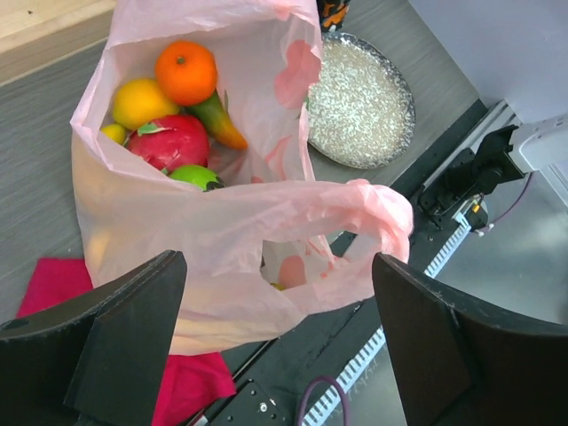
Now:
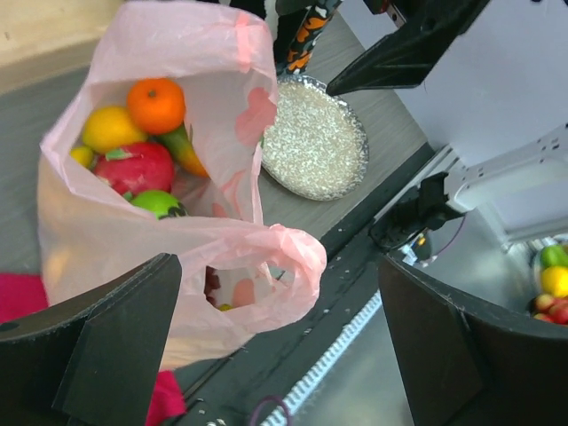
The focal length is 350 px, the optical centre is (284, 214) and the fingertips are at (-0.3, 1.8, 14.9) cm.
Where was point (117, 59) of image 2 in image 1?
[139, 14]
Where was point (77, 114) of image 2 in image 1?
[103, 82]
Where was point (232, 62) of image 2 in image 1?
[269, 8]
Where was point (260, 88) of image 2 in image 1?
[300, 41]
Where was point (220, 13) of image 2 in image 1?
out of view
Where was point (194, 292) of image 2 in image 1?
[249, 269]
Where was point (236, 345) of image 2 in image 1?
[289, 327]
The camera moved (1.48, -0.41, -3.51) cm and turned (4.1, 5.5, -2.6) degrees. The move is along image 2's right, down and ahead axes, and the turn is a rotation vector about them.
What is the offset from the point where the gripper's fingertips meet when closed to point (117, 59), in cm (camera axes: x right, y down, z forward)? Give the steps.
Match in image 1: (139, 14)
Lens distortion: small
Corrected for the turn = (139, 14) rotated by (-4.1, -5.5, 2.6) degrees = (113, 31)
Parallax in y = 31 - 59 = -28 px
Pixels from centre = 31 - 214 = -183 px
Depth = (focal length * move down - pixels from centre * move ahead) / parallax = (350 * (-0.41) - (-183) * (-3.51)) / (-28) = (-143.5 - 642.33) / (-28) = -785.83 / (-28) = 28.1 cm
Right of the camera ~ -13.6 cm
Down from the camera ~ -12.7 cm
From the fingertips = (right, down, depth) - fingertips = (-13.6, -12.7, 28.1) - (-0.3, 1.8, 14.9) = (-13.3, -14.5, 13.2) cm
Is that point where the fingertips would close? no
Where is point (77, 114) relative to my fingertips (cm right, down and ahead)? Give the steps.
Match in image 1: (103, 82)
Lens distortion: small
Corrected for the turn = (103, 82) rotated by (-4.1, -5.5, 2.6) degrees = (69, 95)
Parallax in y = 95 - 114 = -19 px
Pixels from centre = 95 - 214 = -119 px
Depth = (focal length * move down - pixels from centre * move ahead) / parallax = (350 * (-0.41) - (-119) * (-3.51)) / (-19) = (-143.5 - 417.69) / (-19) = -561.19 / (-19) = 29.5 cm
Right of the camera ~ -17.7 cm
Down from the camera ~ -8.7 cm
From the fingertips = (right, down, depth) - fingertips = (-17.7, -8.7, 29.5) - (-0.3, 1.8, 14.9) = (-17.4, -10.5, 14.6) cm
Is that point where the fingertips would close? no
